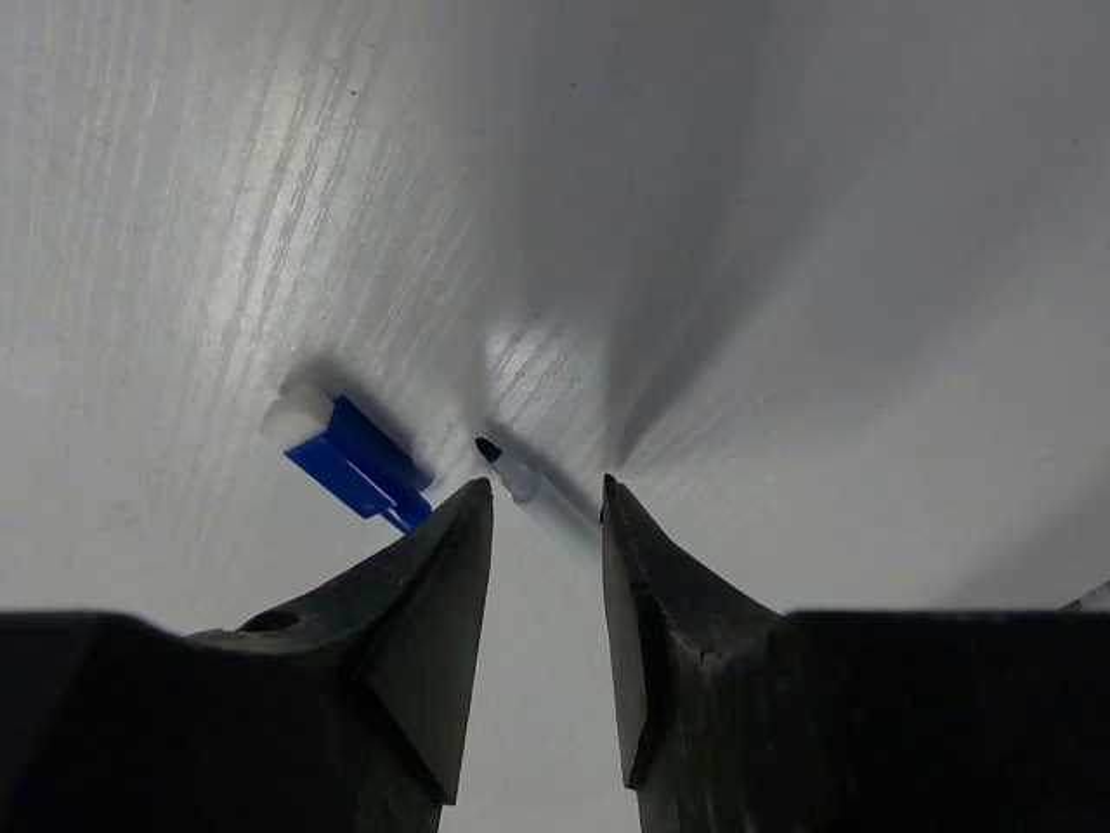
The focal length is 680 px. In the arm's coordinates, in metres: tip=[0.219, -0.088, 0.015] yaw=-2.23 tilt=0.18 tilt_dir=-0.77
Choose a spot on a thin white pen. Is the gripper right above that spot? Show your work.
Thin white pen: pixel (533, 493)
Going straight down, the gripper lands at: (545, 469)
Gap right in the image ~ -0.003 m
Gap up in the image ~ -0.007 m
Image right, in the arm's axes = (cos(yaw), sin(yaw)) = (cos(-2.23), sin(-2.23)) = (-0.612, -0.790)
Image up, in the arm's axes = (-sin(yaw), cos(yaw)) = (0.790, -0.612)
Move = gap right * image right + gap up * image up = -0.003 * (-0.612, -0.790) + (-0.007) * (0.790, -0.612) = (-0.004, 0.007) m
New position = tip + move = (0.219, -0.088) + (-0.004, 0.007) = (0.215, -0.081) m
Length of the move = sqrt((-0.004)**2 + 0.007**2) = 0.008 m
Lined up (within 0.02 m)? 0.008 < 0.02, so yes
